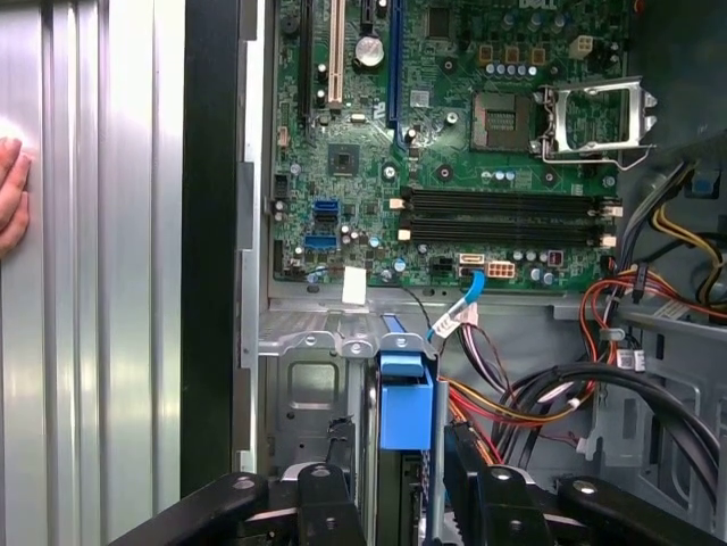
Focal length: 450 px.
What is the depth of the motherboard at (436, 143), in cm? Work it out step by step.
Physical size: about 22.0 cm
Opposite edges: (275, 141), (596, 145)
Size in the image = sqrt((596 - 275)^2 + (145 - 141)^2) = 321 px
Depth = focal length * physical size / size in the image = 450 * 22.0 / 321 = 30.8 cm
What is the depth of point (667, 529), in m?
0.090
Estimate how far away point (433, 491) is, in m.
0.191
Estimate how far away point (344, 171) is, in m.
0.315
